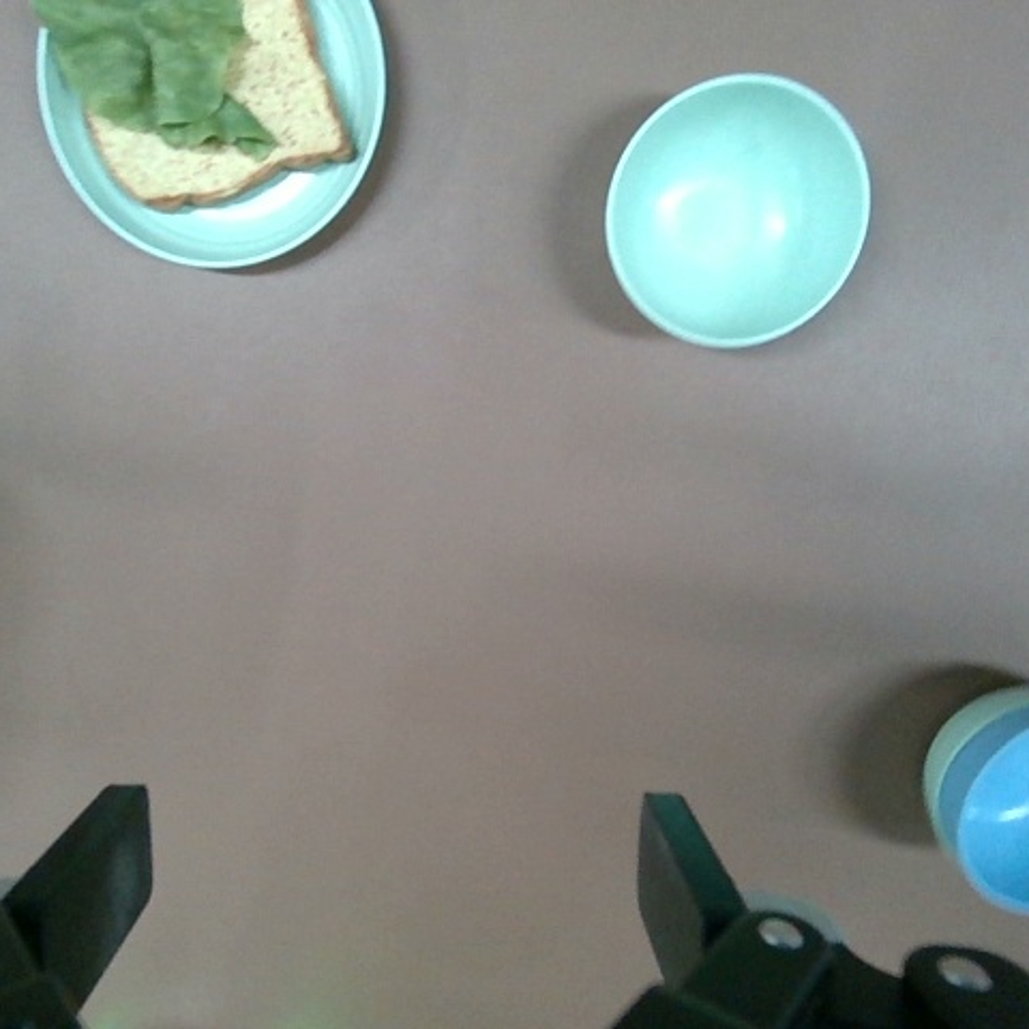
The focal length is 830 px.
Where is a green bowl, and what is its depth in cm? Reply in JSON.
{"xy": [738, 194], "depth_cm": 47.0}
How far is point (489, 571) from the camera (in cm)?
54.4
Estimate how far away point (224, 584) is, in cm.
56.1
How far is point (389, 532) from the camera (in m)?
0.543
